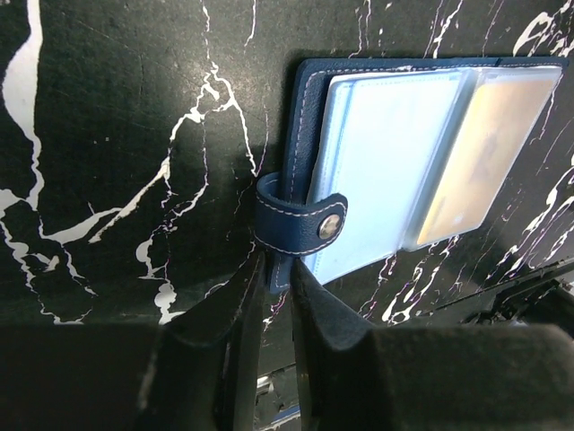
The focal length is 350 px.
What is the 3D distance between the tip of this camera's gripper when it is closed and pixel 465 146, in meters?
0.10

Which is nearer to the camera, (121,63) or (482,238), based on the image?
(121,63)

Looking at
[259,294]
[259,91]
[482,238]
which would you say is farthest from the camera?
[482,238]

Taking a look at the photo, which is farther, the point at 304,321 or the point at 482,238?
the point at 482,238

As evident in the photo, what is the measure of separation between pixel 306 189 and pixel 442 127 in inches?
2.63

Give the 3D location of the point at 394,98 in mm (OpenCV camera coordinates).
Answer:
(41, -43, 125)

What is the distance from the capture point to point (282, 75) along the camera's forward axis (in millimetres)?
109

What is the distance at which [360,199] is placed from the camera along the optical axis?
0.15 metres

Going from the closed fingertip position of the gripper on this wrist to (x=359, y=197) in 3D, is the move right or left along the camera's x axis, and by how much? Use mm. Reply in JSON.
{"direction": "right", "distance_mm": 34}

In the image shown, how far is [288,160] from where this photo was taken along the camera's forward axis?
12.1 cm

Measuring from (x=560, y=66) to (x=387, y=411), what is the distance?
214 mm

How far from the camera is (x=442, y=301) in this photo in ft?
0.98

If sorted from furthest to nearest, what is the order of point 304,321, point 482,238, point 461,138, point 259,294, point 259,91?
point 482,238
point 461,138
point 259,294
point 259,91
point 304,321

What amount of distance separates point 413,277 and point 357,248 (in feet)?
0.31

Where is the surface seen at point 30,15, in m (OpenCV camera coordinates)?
(-0.053, -0.043, 0.073)

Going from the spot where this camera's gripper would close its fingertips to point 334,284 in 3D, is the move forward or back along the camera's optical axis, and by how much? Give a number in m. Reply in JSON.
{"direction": "forward", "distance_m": 0.047}

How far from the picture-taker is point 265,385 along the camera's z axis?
234 mm

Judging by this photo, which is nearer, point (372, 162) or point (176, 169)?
point (176, 169)

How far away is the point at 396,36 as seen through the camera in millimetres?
121

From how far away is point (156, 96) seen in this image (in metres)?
0.10

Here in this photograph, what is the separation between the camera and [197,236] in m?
0.13

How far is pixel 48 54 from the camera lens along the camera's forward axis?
7.8cm

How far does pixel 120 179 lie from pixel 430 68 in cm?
11.6

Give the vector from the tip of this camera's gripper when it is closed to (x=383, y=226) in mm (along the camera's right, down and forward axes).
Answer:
(51, -15, 19)

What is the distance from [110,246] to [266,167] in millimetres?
59

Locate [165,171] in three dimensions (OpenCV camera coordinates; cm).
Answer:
(-3.6, -1.4, 10.9)
